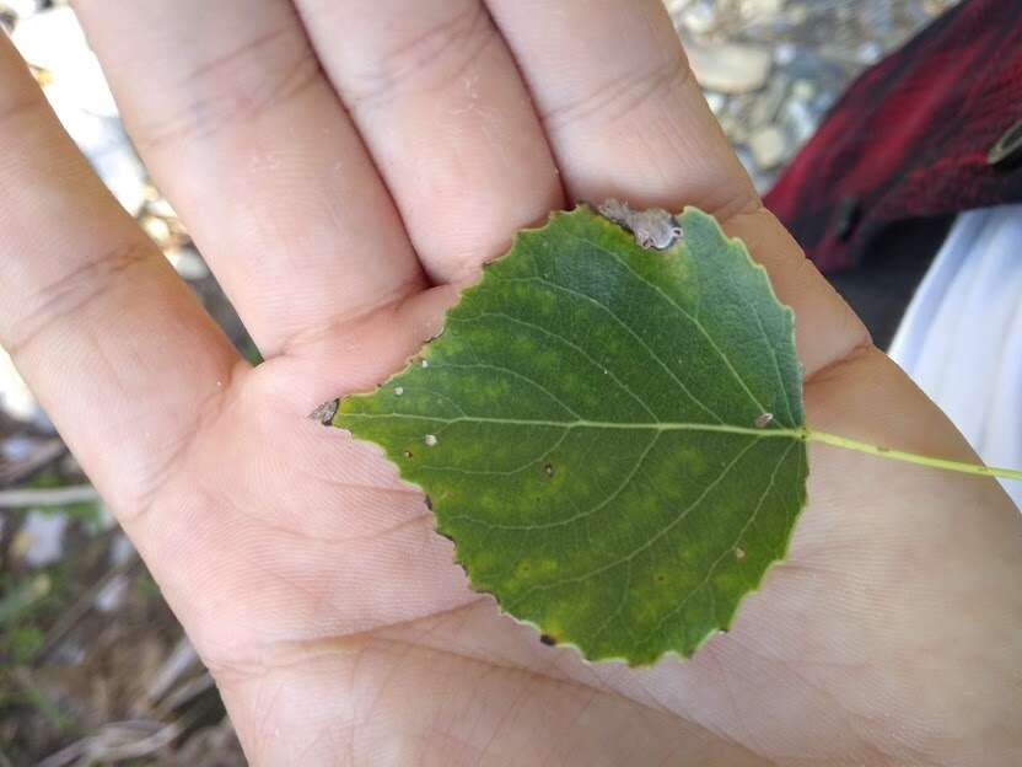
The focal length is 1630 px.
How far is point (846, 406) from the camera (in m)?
0.177
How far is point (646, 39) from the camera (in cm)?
19.1
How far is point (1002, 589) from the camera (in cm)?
17.1
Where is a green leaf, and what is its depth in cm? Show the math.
Position in the image: (607, 432)
Edges: (563, 214), (651, 660)
Size in pixels = √((651 − 563)² + (660 − 214)²) = 455 px
Real size ≈ 4.7 cm
Depth = focal length × real size ÷ size in pixels = 1630 × 4.7 ÷ 455 = 16.8 cm
